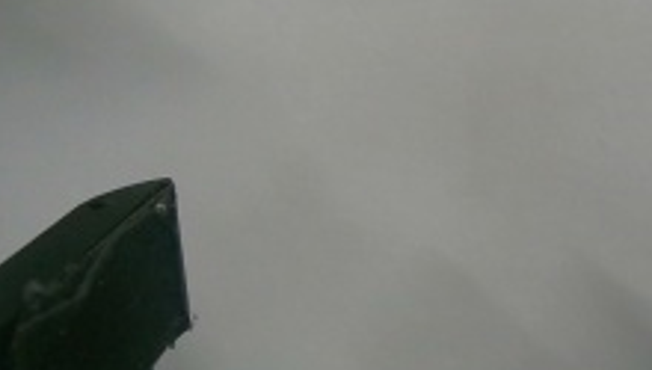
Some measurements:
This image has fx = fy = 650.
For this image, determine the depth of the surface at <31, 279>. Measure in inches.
That's 2.8 inches.

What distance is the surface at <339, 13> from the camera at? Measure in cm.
Depth: 17.6 centimeters.

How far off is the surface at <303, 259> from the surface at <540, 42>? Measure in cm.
My estimate is 8.1 centimeters.

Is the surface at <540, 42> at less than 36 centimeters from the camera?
yes

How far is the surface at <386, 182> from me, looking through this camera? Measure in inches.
Roughly 5.8 inches.

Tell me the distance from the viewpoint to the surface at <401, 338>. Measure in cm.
Its depth is about 13.1 centimeters.

